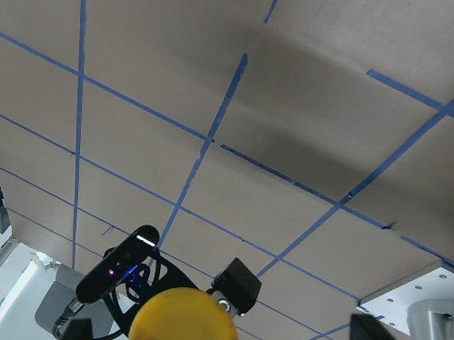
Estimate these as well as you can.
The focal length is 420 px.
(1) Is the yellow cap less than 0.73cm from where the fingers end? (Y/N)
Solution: N
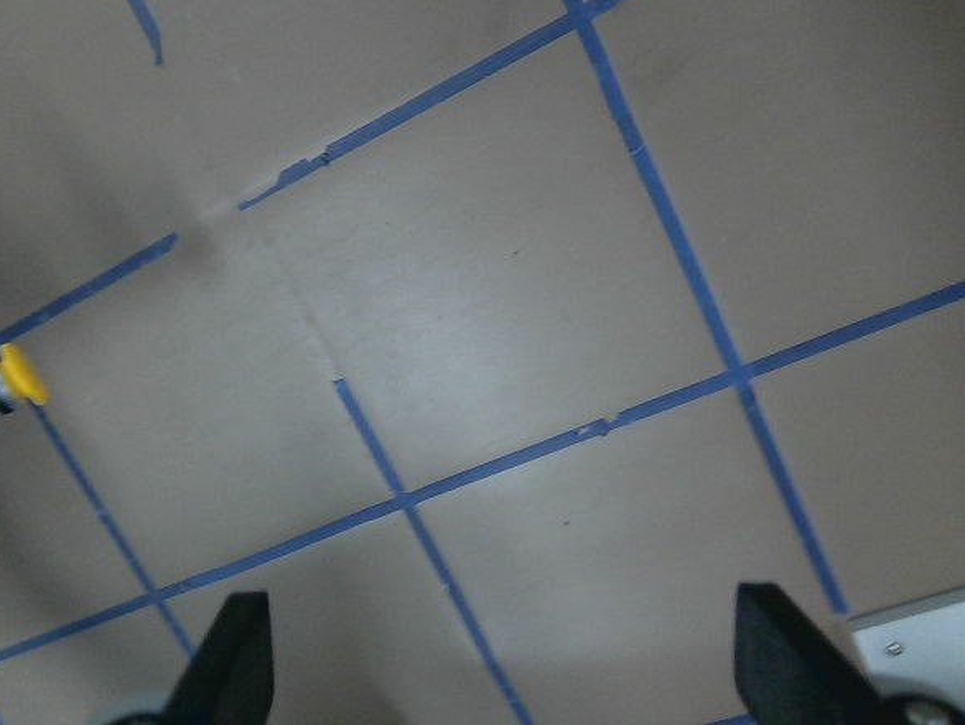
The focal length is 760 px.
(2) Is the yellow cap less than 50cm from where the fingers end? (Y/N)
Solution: Y
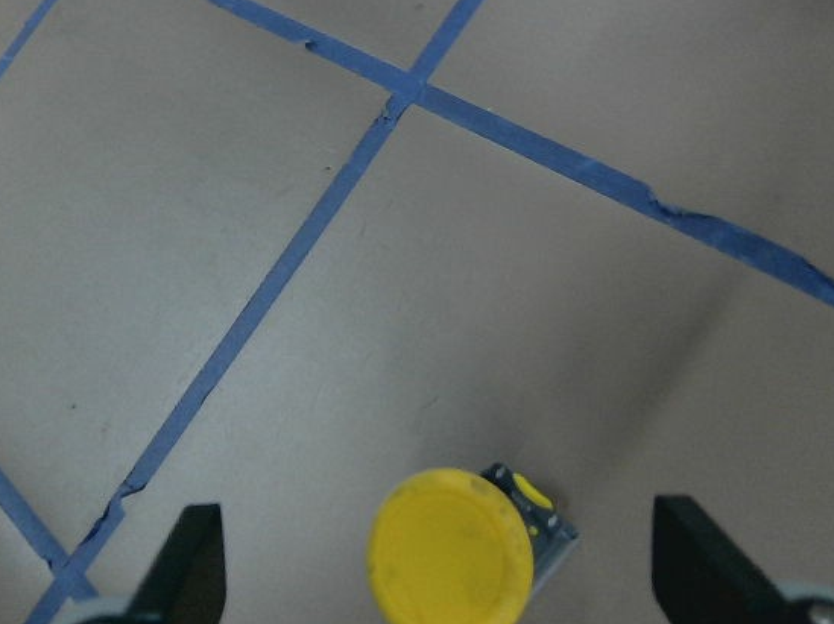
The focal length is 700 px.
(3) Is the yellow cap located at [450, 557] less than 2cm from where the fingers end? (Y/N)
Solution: Y
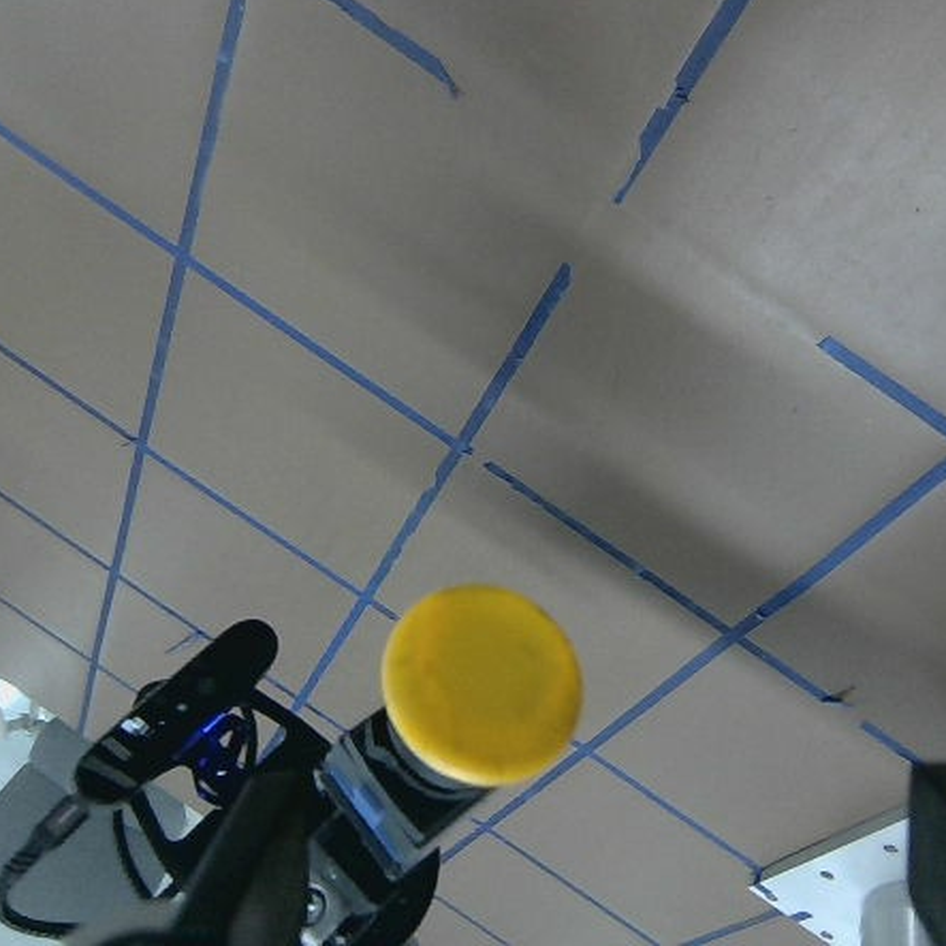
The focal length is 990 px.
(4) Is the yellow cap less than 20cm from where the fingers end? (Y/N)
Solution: Y
